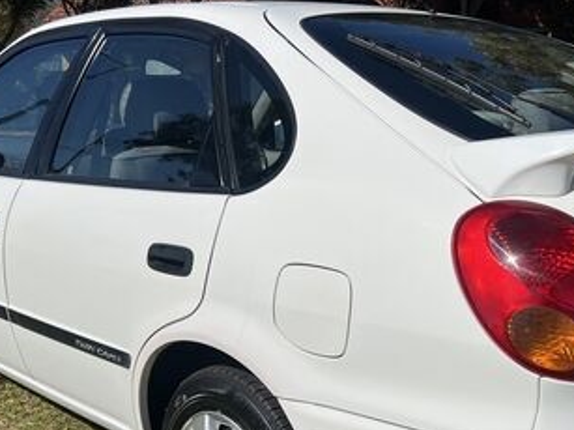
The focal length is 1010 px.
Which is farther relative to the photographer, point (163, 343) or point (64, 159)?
point (64, 159)

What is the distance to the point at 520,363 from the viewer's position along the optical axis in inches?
78.5

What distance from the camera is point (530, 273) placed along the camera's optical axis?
2018 mm

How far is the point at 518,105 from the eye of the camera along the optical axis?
2547 millimetres

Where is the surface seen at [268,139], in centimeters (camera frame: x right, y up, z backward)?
(-5, 20, -265)

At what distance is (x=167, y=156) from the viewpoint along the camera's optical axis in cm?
299

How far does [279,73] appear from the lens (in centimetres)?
268

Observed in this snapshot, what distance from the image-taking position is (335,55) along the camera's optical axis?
2665 millimetres

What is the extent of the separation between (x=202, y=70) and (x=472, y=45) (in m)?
0.82

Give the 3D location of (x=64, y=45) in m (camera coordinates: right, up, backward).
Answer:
(-0.78, 0.59, -3.67)

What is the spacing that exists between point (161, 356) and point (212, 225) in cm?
48

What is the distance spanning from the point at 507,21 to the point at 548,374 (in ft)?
85.8

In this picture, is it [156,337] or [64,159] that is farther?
[64,159]

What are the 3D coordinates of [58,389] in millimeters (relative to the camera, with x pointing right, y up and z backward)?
(-773, -596, -3448)

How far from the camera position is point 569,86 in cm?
285

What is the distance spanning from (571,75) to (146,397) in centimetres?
158

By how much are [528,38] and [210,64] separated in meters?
1.17

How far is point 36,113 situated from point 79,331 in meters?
0.90

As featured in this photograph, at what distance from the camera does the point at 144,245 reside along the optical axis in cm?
286

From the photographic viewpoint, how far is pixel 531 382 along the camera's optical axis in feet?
6.51
